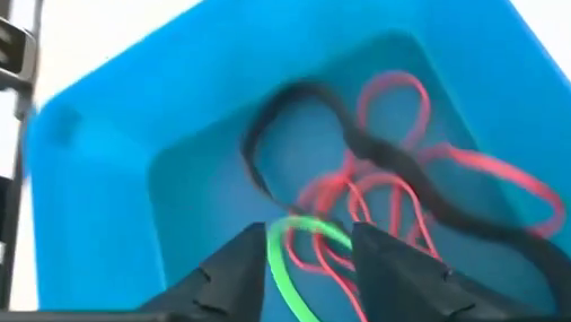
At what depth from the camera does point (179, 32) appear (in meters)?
0.159

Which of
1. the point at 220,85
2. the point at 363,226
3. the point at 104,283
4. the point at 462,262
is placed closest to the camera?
the point at 363,226

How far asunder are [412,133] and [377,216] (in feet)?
0.131

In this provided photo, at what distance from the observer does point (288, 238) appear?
0.169 meters

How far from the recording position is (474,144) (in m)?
0.153

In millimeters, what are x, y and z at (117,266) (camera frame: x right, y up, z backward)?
(-83, -52, -174)

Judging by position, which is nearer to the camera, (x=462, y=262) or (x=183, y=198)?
(x=462, y=262)

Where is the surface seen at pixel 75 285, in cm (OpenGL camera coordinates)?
(-9.1, -5.4, -15.2)

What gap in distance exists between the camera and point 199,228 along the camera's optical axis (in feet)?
0.628

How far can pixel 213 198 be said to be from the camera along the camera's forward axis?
0.193 m

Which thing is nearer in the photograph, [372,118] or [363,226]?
[363,226]

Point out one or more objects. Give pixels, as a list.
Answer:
- green rubber band (306,279)

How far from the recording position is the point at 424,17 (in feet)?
0.539

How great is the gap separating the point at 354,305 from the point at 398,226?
0.038 meters

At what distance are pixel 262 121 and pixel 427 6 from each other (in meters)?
0.092

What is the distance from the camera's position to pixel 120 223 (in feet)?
0.605

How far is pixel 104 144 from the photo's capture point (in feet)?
0.631

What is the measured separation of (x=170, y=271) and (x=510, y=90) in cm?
17.1
